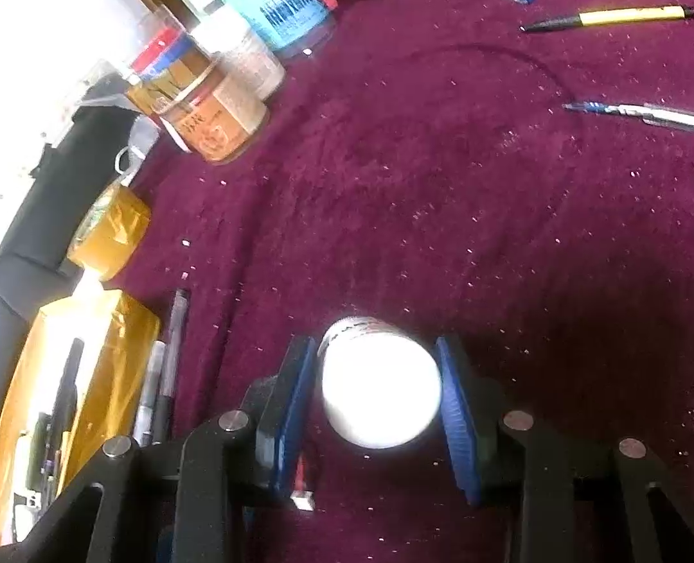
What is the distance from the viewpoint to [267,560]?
14.0 cm

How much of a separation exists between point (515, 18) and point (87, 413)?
41.7cm

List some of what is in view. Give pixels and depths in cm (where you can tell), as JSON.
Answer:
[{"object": "yellow pen", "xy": [611, 17], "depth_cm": 18.0}, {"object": "clear pen", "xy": [682, 121]}, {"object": "red label", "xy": [380, 394], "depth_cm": 10.4}]

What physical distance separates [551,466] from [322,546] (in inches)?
4.39

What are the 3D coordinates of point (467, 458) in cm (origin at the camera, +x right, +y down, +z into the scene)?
(2.5, 3.8, 7.5)

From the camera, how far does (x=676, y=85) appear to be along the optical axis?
0.449 feet

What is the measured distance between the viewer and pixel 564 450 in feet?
0.216

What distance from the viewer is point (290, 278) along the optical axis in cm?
22.0

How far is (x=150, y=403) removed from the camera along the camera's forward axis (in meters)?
0.228

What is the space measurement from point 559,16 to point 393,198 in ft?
0.650

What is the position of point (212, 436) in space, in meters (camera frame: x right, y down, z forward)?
(-0.029, 0.034, 0.077)

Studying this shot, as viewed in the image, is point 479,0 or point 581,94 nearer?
point 581,94

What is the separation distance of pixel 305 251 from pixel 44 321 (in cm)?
35.2

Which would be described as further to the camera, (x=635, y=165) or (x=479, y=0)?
(x=479, y=0)

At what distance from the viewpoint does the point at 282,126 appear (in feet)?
1.070

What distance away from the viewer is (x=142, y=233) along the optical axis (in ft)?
1.257

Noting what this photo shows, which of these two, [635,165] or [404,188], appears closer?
[635,165]

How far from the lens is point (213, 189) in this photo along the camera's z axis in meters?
0.335
